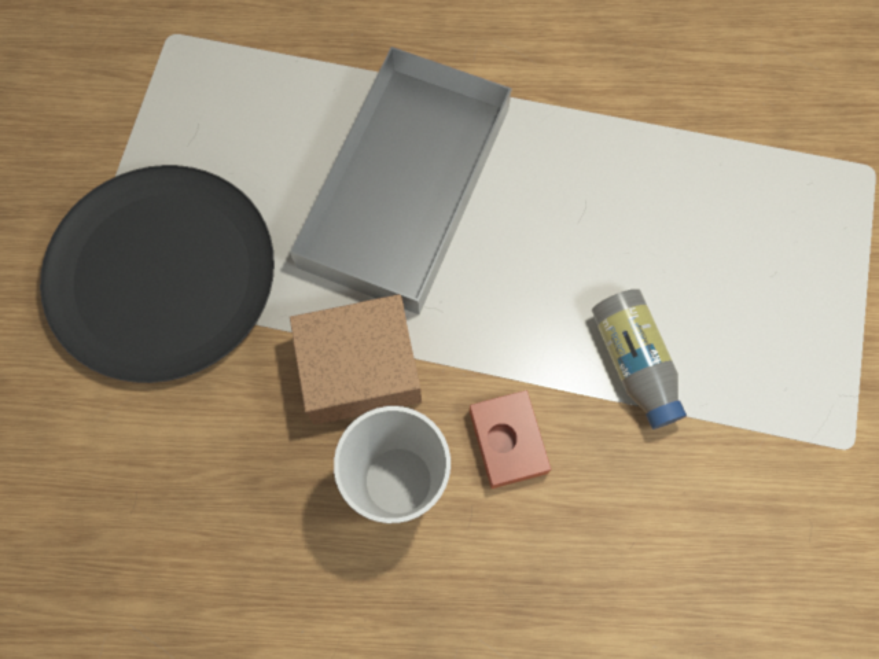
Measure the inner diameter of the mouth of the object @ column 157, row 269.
20 cm.
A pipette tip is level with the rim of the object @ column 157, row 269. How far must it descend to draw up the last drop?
1 cm.
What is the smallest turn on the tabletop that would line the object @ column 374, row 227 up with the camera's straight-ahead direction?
23°.
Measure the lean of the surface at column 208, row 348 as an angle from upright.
77°.
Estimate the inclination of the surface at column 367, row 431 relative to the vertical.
8°.
